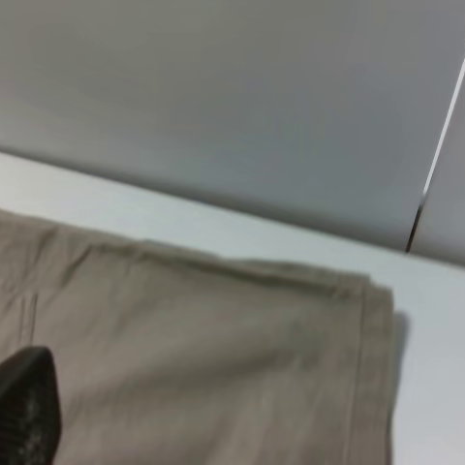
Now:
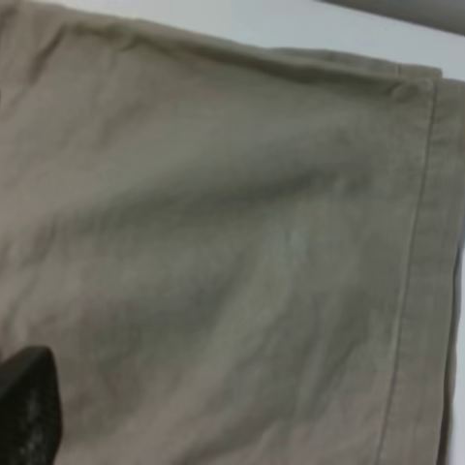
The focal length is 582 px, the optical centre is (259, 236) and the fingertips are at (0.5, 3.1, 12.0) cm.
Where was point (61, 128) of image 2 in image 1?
[85, 321]
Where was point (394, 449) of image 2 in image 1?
out of view
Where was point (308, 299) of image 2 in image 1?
[274, 453]
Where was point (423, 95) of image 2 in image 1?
[355, 297]
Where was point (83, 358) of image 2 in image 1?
out of view
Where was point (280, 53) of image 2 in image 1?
[251, 265]
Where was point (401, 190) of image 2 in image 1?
[343, 366]
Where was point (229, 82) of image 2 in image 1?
[213, 286]
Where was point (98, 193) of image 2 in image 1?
[114, 371]
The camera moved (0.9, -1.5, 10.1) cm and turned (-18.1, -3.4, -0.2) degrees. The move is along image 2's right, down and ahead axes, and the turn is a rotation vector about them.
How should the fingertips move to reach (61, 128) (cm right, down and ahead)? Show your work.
Match in image 1: (85, 321)
Lens distortion: small
Corrected for the turn = (85, 321) rotated by (18.1, 3.4, 0.2) degrees = (122, 135)
Parallax in x = 122 - 61 = 61 px
Pixels from centre = 122 - 259 = -137 px
Depth = (focal length * move right - pixels from centre * move ahead) / parallax = (582 * 0.9 - (-137) * 10.1) / 61 = (523.8 - (-1383.7)) / 61 = 1907.5 / 61 = 31.3 cm
Right of the camera = (x - centre x) * depth / focal length = (61 - 259) * 31.3 / 582 = -10.6 cm
Down from the camera = (y - centre y) * depth / focal length = (128 - 236) * 31.3 / 582 = -5.8 cm
Offset = (right, down, depth) - fingertips = (-10.6, -5.8, 31.3) - (0.5, 3.1, 12.0) = (-11.1, -8.9, 19.3) cm
Would closing now pinch that exact spot? no
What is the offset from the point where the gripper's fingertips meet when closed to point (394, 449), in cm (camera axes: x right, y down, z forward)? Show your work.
Match in image 1: out of view, so can't triangulate
Estimated depth: about 23.5 cm
Right of the camera = (x - centre x) * depth / focal length = (394 - 259) * 23.5 / 582 = 5.5 cm
Down from the camera = (y - centre y) * depth / focal length = (449 - 236) * 23.5 / 582 = 8.6 cm
Offset = (right, down, depth) - fingertips = (5.5, 8.6, 23.5) - (0.5, 3.1, 12.0) = (5.0, 5.5, 11.5) cm
Would closing now pinch that exact spot? no
